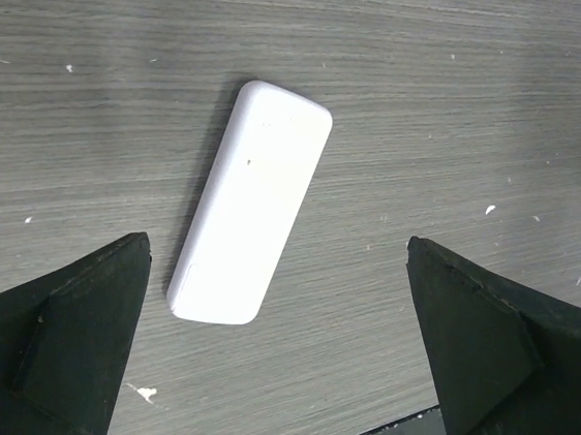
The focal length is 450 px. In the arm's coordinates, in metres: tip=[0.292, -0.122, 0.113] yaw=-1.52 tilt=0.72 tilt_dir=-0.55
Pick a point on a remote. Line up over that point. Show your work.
Remote: pixel (277, 130)
Where the gripper would land: (194, 172)
Gap right in the image ~ 0.039 m
Gap up in the image ~ 0.023 m
Image right, in the arm's axes = (cos(yaw), sin(yaw)) = (cos(-1.52), sin(-1.52)) = (0.051, -0.999)
Image up, in the arm's axes = (-sin(yaw), cos(yaw)) = (0.999, 0.051)
Move = gap right * image right + gap up * image up = 0.039 * (0.051, -0.999) + 0.023 * (0.999, 0.051) = (0.025, -0.038) m
New position = tip + move = (0.292, -0.122) + (0.025, -0.038) = (0.317, -0.160) m
Length of the move = sqrt(0.025**2 + (-0.038)**2) = 0.045 m
Lined up already (within 0.02 m)? 0.045 >= 0.02, so no
